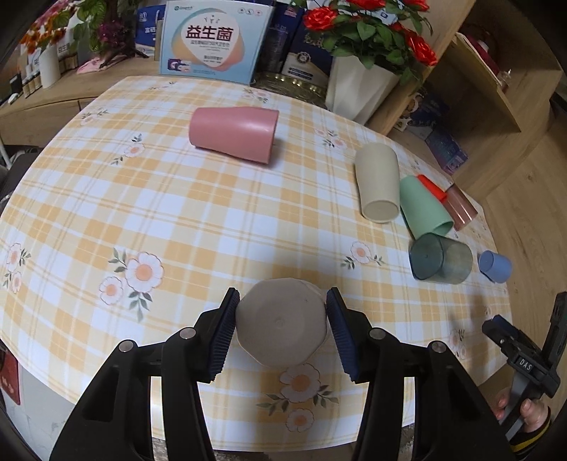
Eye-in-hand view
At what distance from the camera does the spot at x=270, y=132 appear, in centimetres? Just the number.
22.3
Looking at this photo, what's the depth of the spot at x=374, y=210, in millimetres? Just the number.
269
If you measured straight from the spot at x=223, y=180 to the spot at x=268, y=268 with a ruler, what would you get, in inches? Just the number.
4.7
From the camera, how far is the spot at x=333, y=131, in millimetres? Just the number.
393
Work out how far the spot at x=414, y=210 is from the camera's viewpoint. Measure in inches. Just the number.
11.2
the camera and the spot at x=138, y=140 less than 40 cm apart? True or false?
true
